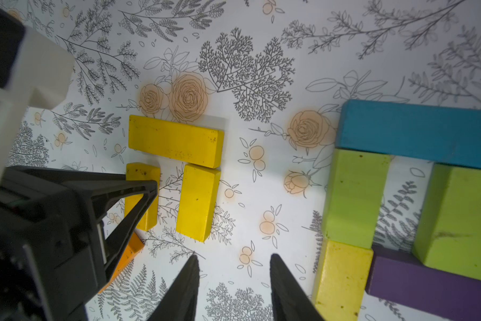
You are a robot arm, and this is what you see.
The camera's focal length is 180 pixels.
### Give the lateral move that would center the gripper on the teal block @ 413,131.
A) 10.7 cm right
B) 10.7 cm left
A

### can u tell if the purple block @ 422,283 is left or right of gripper
A) left
B) right
B

### The pale yellow block @ 342,274: how do the jaws need to move on all three axes to get there?
A) 7.8 cm right / 3.6 cm down / 1.9 cm forward
B) 7.8 cm left / 3.6 cm down / 1.9 cm forward
C) 7.8 cm left / 3.6 cm up / 1.9 cm forward
D) 7.8 cm right / 3.6 cm up / 1.9 cm forward
A

### Advance the TCP 2 cm along its approach direction: would it remain short of the teal block @ 413,131?
A) No
B) Yes
B

